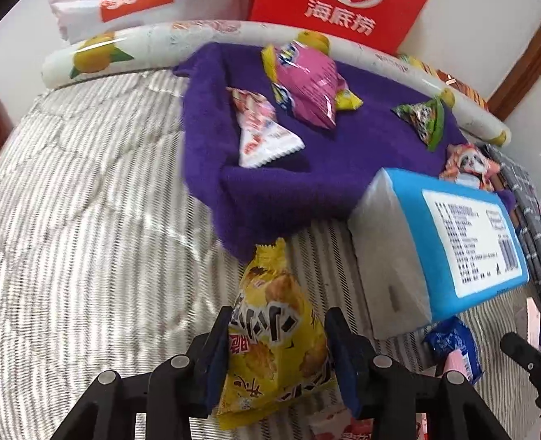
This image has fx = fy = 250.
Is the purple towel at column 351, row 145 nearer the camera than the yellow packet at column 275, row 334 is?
No.

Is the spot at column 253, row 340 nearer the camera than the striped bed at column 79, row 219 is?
Yes.

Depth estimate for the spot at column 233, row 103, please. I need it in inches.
Approximately 7.4 in.

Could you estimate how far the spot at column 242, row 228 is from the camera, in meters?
Approximately 0.136 m.

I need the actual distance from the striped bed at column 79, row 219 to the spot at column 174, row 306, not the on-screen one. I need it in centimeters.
Approximately 9.3 cm.

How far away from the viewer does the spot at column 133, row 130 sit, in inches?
Approximately 7.3 in.

